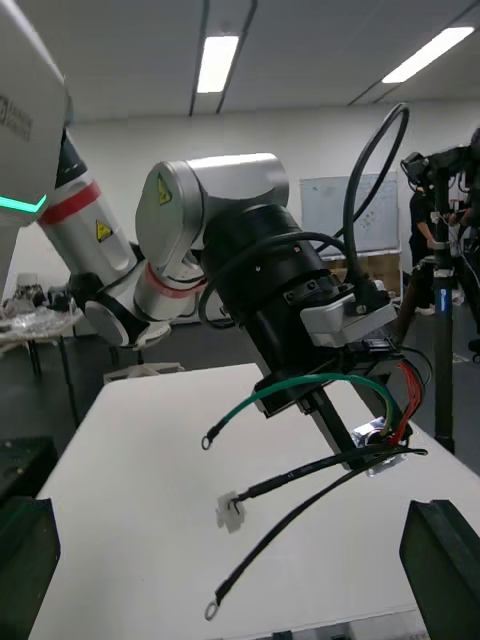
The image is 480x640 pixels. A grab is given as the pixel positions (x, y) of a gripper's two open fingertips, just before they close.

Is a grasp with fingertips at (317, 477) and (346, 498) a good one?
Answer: No

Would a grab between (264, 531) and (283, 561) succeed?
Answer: Yes

